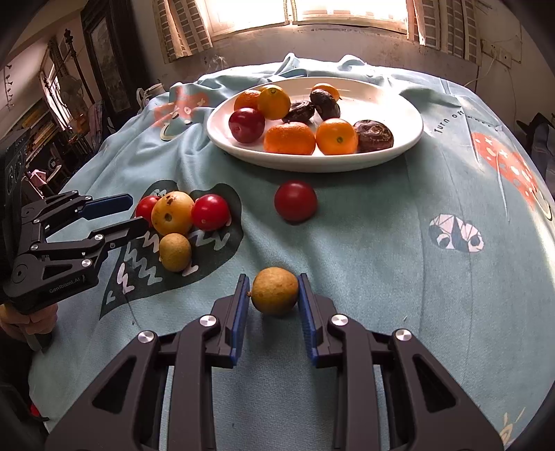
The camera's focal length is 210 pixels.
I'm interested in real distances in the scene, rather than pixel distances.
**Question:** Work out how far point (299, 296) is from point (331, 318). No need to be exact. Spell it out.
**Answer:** Thirty-two millimetres.

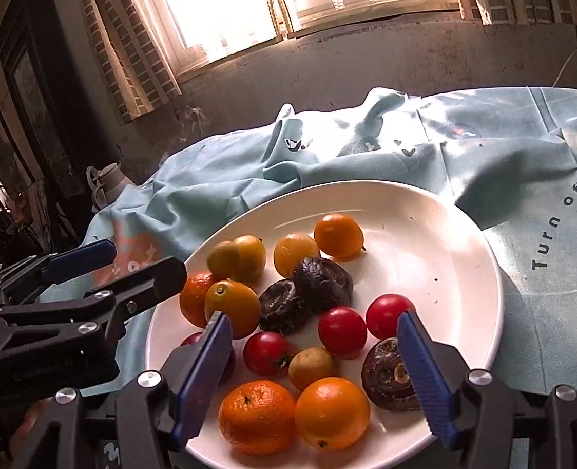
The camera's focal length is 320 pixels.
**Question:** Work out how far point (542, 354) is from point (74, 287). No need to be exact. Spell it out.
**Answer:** Four hundred ninety-two millimetres.

